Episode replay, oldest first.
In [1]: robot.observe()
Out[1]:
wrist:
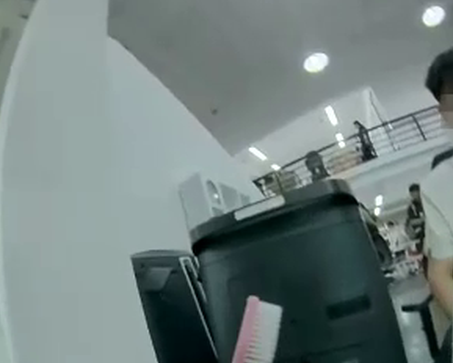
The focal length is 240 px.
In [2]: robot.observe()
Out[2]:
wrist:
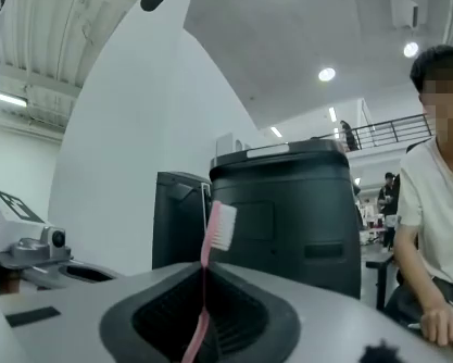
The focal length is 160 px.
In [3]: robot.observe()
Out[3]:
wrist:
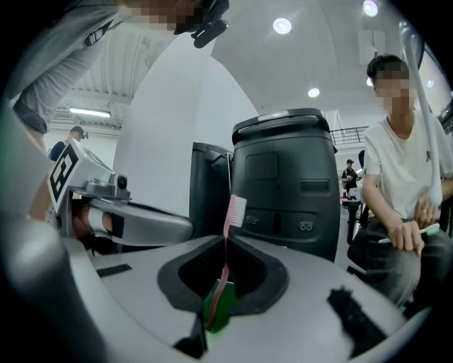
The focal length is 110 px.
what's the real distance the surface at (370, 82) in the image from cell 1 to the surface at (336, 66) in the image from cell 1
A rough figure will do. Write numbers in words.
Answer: one hundred ten centimetres
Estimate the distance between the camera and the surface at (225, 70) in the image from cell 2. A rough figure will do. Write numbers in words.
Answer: four hundred four centimetres
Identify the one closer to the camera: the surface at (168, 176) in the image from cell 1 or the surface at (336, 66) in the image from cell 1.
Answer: the surface at (168, 176) in the image from cell 1
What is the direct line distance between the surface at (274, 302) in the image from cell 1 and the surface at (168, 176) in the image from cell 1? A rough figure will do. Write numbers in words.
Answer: one hundred eighty-three centimetres
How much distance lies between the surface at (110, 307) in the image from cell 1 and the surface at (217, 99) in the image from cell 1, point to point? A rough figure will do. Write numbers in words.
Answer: five hundred thirty-seven centimetres
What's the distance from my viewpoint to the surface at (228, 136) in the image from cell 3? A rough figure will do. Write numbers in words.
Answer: one hundred seventy-seven centimetres
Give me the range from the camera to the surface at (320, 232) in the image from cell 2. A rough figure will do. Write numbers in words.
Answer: forty-three centimetres
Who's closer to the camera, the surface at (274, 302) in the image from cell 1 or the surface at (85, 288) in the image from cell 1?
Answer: the surface at (85, 288) in the image from cell 1
